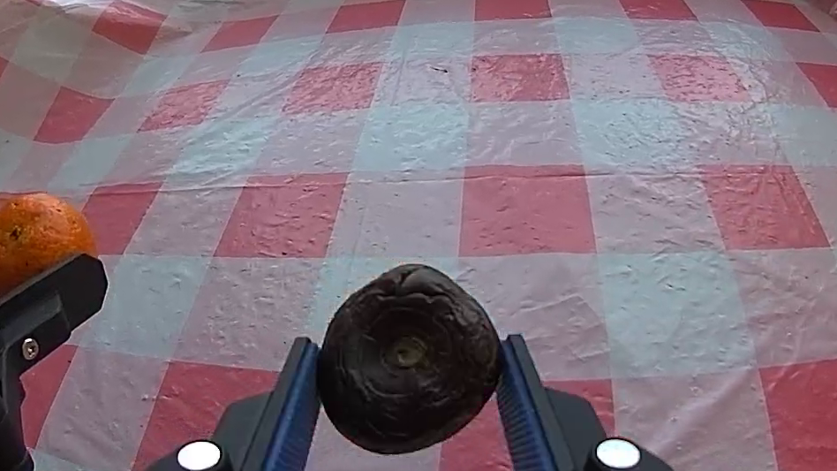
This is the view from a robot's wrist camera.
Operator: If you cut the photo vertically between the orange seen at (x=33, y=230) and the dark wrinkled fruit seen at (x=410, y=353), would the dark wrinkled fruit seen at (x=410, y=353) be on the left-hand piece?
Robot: No
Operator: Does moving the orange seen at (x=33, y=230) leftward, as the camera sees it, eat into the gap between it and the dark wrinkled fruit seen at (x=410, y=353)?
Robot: No
